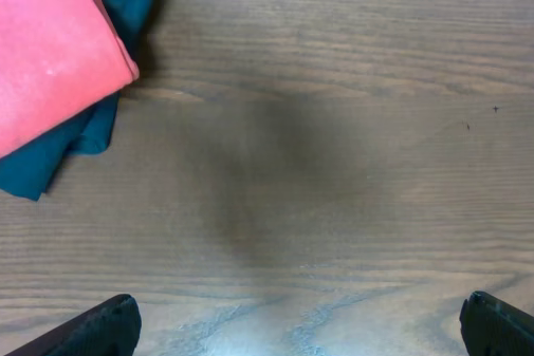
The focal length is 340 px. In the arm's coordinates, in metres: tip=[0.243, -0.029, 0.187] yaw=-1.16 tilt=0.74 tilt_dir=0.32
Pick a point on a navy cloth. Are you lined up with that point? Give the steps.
Navy cloth: at (20, 173)
Spot straight below the gripper: (277, 296)
Offset right in the picture ≈ -0.194 m
Offset up in the picture ≈ 0.085 m
Picture right, in the arm's axes = (cos(yaw), sin(yaw)) = (cos(-1.16), sin(-1.16)) = (0.399, -0.917)
Picture up, in the arm's axes = (-sin(yaw), cos(yaw)) = (0.917, 0.399)
Move = offset right × picture right + offset up × picture up = -0.194 × (0.399, -0.917) + 0.085 × (0.917, 0.399) = (0.001, 0.212) m
Goal = tip + move = (0.243, -0.029) + (0.001, 0.212) = (0.244, 0.183) m
Length of the move = √(0.001² + 0.212²) = 0.212 m
Lined up (within 0.02 m)? 0.212 ≥ 0.02, so no
